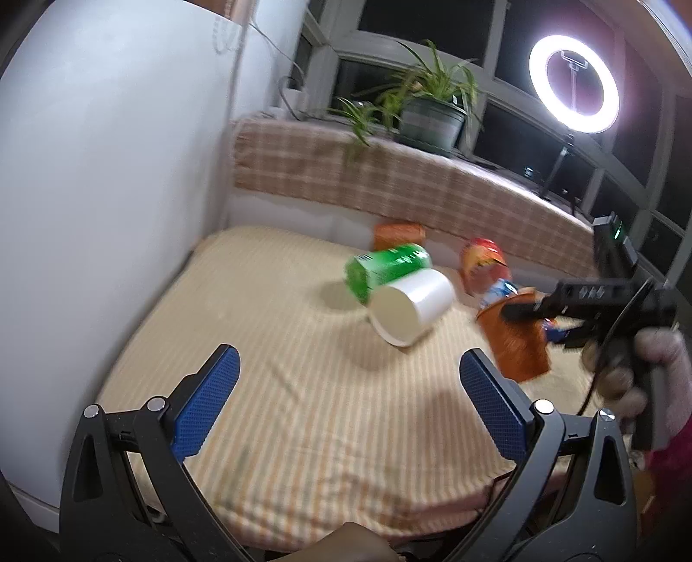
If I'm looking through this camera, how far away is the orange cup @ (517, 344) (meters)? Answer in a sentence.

From the lens, the orange cup @ (517, 344) is about 0.207 meters away.

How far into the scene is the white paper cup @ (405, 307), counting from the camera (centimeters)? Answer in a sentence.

In camera coordinates, the white paper cup @ (405, 307) has a depth of 27.6 centimeters.

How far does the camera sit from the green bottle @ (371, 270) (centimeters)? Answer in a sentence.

The camera is separated from the green bottle @ (371, 270) by 33.3 centimeters.

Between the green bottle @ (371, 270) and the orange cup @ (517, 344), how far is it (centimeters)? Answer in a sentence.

Going straight from the orange cup @ (517, 344) to the green bottle @ (371, 270) covers 19.4 centimeters.

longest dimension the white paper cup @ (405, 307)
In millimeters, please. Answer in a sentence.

Physically, the white paper cup @ (405, 307) is about 110 millimeters in length.

